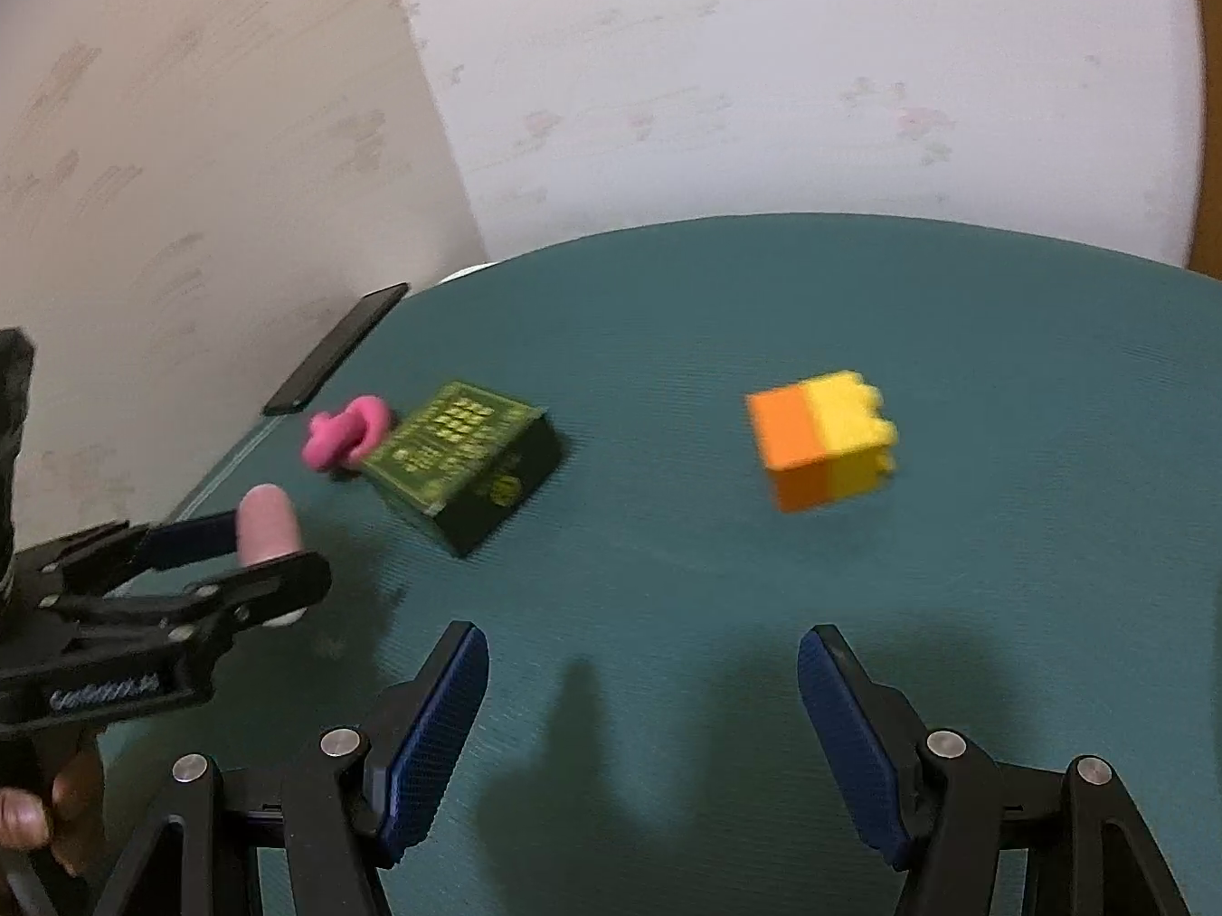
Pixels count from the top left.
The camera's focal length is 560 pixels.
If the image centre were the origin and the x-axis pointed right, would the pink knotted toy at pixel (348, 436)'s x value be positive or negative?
negative
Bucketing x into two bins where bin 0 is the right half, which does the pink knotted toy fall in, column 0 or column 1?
column 1
